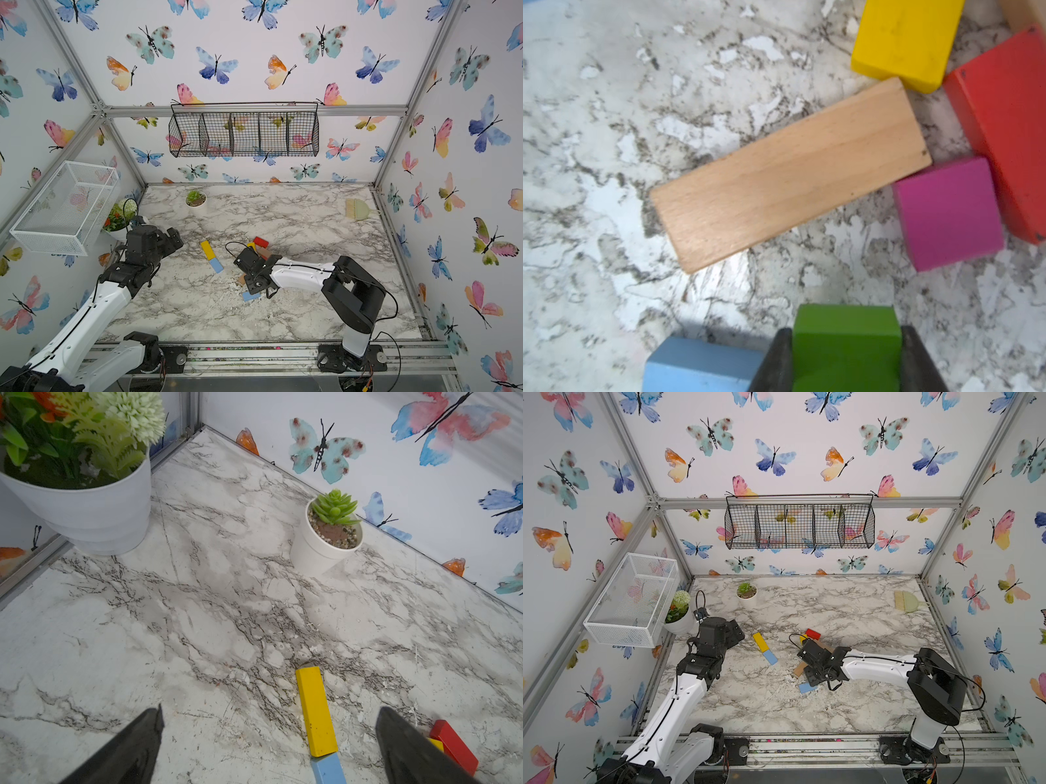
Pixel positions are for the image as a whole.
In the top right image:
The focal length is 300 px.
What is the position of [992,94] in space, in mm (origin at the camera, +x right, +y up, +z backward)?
(66, 30, -84)

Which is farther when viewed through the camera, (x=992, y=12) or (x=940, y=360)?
(x=940, y=360)

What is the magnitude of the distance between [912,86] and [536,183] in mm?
144

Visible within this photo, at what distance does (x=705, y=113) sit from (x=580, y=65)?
4.9cm

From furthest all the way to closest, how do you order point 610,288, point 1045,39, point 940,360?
1. point 610,288
2. point 940,360
3. point 1045,39

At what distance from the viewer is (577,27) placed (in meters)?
0.122

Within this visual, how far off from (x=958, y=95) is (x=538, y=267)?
6.62 inches

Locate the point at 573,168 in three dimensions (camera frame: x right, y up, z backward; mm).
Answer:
(-78, 10, -131)

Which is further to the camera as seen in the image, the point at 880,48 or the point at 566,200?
the point at 566,200

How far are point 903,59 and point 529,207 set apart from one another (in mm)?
148

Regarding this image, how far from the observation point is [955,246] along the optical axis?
0.093 metres

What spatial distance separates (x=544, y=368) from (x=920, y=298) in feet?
0.499

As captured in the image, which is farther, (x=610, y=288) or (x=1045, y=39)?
(x=610, y=288)

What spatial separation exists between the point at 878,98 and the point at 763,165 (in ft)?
0.138

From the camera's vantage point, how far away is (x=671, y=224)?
0.361ft

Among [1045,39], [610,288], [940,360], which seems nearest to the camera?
[1045,39]

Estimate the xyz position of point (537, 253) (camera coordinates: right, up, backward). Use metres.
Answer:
(-0.093, -0.020, -0.139)

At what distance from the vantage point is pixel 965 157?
0.096 m

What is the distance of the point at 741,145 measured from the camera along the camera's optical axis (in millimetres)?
117

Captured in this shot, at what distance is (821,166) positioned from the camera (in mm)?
98

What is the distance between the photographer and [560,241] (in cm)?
13.6

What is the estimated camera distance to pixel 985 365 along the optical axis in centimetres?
11.1

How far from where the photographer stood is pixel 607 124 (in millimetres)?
126
